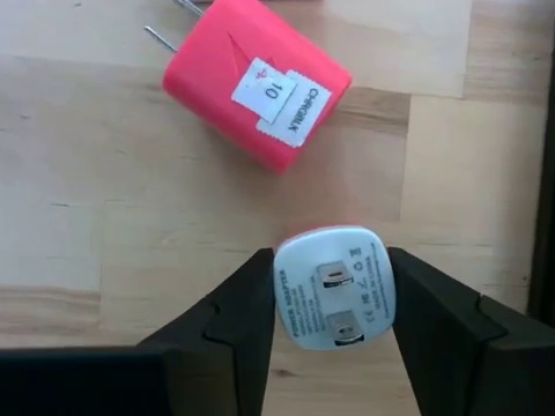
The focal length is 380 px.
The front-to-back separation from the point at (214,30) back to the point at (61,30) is 35 mm.
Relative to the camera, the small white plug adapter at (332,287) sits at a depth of 93 mm.
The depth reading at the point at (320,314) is 94 mm.
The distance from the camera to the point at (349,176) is 127 mm.
